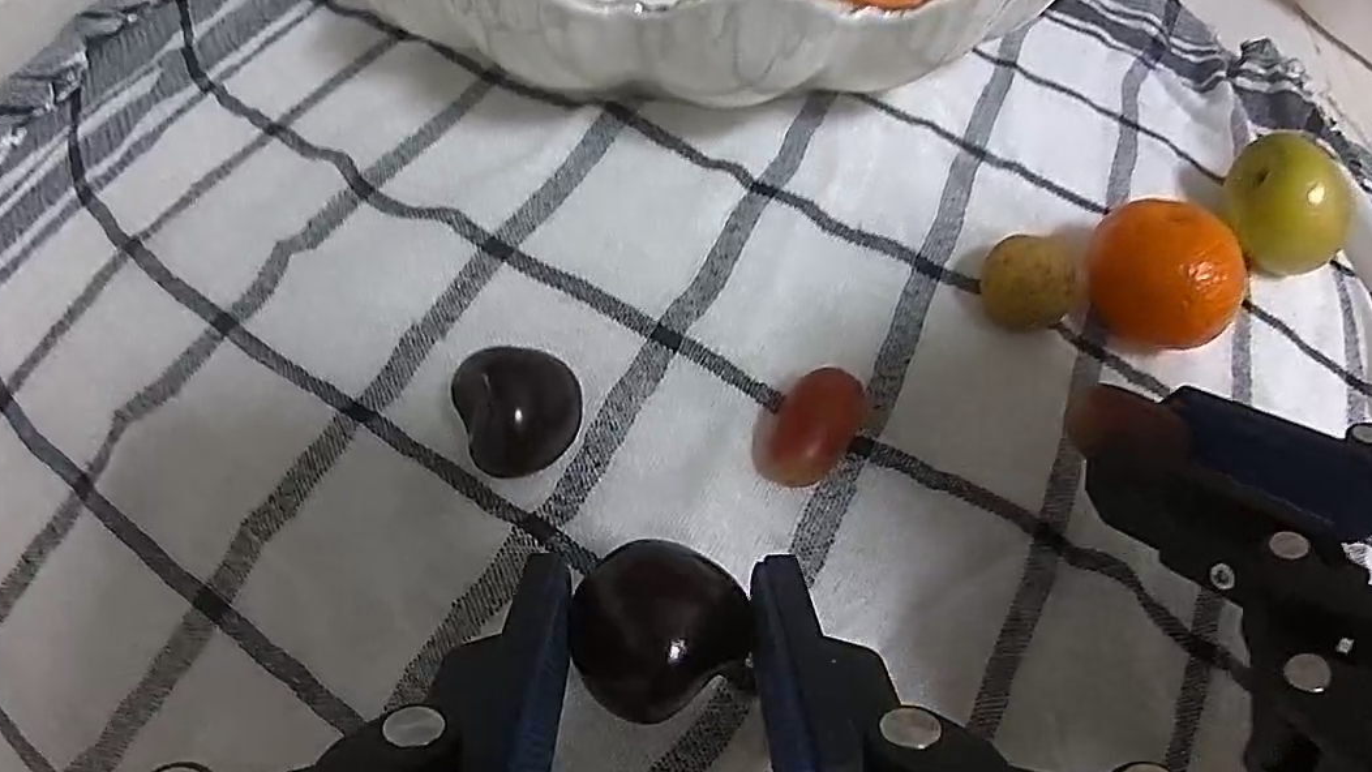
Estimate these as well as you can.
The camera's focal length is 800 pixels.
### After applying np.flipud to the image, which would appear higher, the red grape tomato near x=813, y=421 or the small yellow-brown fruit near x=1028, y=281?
the red grape tomato

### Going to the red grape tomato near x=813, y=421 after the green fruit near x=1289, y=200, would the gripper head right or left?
left

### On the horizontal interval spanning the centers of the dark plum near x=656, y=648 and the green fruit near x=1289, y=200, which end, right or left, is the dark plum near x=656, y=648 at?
left

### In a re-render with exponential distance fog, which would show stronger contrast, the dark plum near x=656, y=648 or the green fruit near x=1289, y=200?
the dark plum

